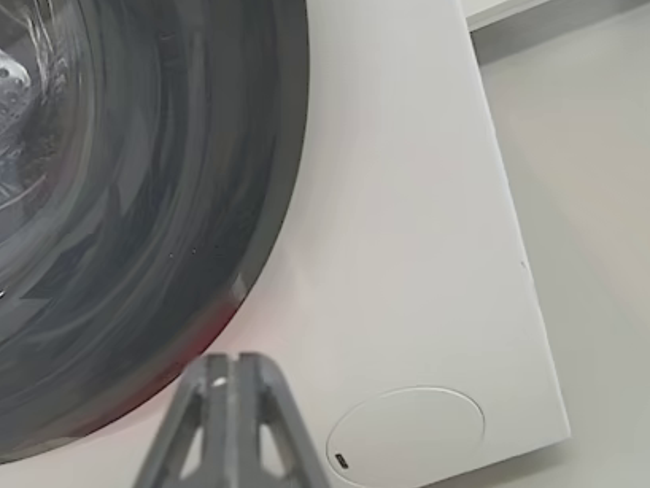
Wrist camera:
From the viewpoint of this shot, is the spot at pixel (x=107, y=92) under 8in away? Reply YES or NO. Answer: NO
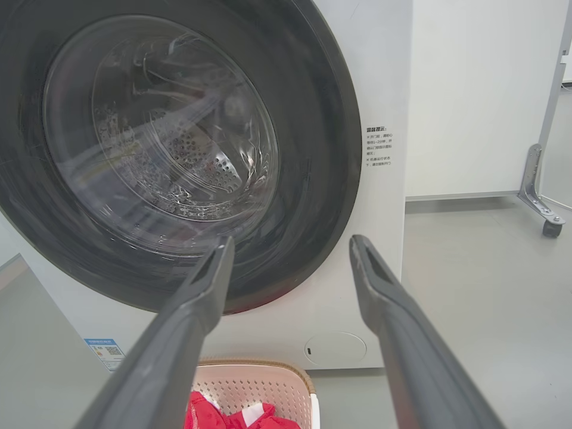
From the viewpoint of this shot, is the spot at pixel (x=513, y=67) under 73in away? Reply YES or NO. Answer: YES
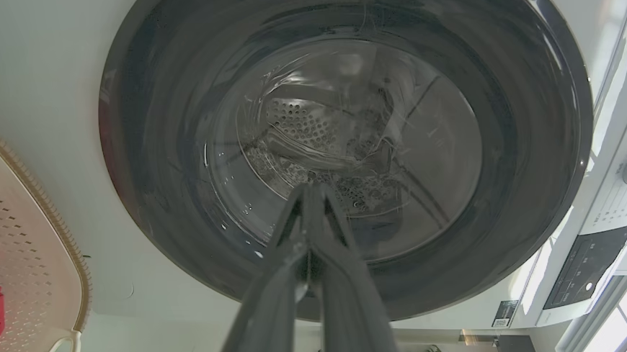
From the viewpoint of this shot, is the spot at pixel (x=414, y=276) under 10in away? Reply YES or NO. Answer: NO
